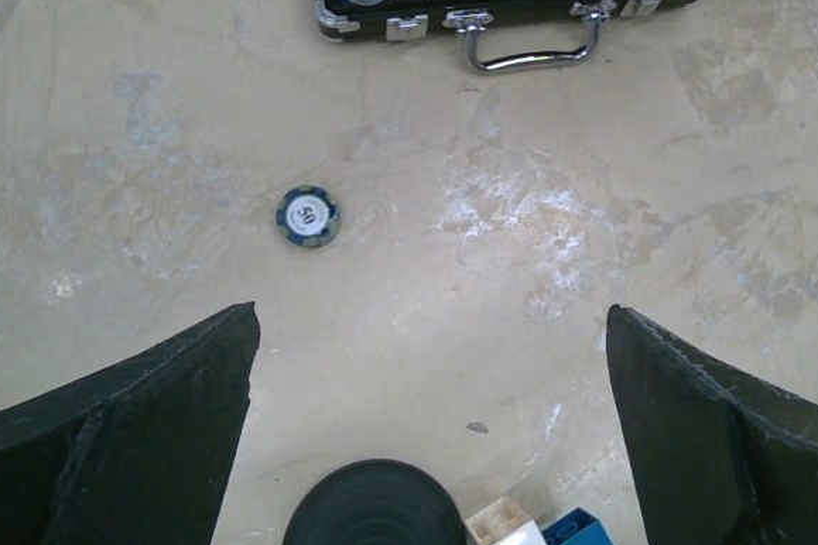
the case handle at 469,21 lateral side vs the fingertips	right
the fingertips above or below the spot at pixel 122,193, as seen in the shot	below
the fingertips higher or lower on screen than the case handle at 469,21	lower
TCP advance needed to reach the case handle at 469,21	11.9 in
